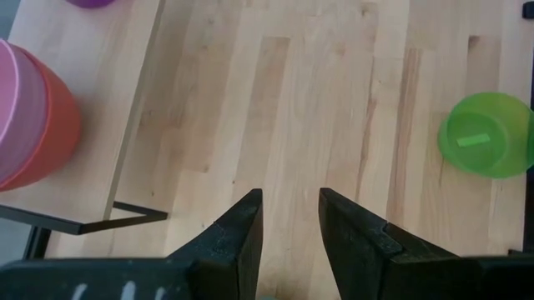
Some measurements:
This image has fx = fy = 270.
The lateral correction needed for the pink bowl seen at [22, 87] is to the left.
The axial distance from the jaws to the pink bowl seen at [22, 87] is 13.1 centimeters.
